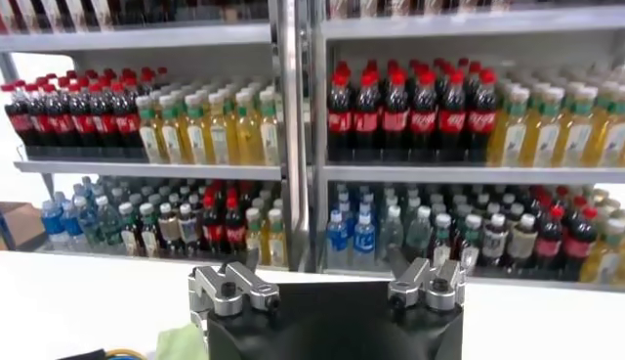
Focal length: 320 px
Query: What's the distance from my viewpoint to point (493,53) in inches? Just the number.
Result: 40.5
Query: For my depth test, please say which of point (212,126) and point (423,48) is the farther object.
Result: point (423,48)
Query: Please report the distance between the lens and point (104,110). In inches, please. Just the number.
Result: 36.1
